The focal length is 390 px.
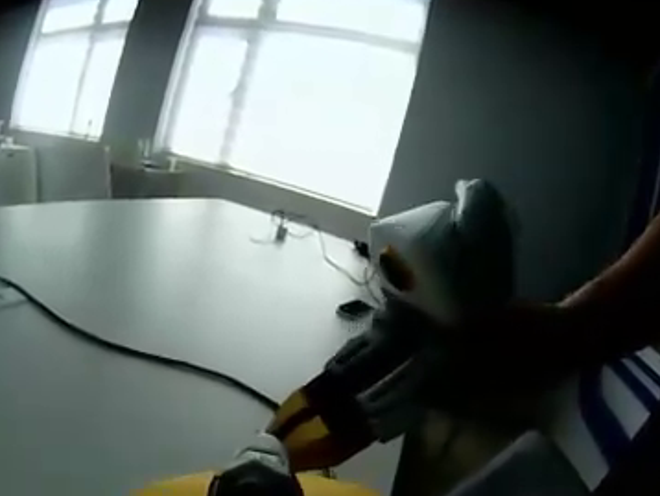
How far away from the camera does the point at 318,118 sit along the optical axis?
2.565m

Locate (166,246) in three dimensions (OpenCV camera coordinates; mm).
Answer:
(-427, -12, 967)

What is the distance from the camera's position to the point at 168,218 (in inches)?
51.93

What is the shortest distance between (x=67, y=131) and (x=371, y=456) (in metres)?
4.220

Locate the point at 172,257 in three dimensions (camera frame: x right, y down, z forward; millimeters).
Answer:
(-378, 17, 888)

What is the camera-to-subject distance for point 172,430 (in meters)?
0.342

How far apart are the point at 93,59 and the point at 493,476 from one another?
14.310ft

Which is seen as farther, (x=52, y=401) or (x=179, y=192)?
(x=179, y=192)

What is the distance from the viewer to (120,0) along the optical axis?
3.025 metres

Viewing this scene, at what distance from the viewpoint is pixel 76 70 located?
10.518 ft

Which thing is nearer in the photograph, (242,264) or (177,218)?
(242,264)

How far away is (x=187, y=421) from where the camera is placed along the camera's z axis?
14.39 inches

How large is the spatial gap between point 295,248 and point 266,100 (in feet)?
5.402

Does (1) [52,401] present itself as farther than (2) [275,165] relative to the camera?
No

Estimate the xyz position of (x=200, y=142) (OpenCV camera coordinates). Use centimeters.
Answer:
(-97.5, -84.2, 284.9)

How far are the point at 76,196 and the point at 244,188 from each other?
121.7cm

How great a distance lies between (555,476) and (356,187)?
2365 mm

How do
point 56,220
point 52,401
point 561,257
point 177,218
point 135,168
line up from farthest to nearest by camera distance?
point 135,168, point 561,257, point 177,218, point 56,220, point 52,401

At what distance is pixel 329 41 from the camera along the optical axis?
250.1 cm

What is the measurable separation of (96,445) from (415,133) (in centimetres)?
230.8

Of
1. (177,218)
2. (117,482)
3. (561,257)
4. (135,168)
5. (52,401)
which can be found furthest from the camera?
(135,168)

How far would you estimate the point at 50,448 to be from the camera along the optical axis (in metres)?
0.246

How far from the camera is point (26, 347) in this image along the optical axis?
0.361 m
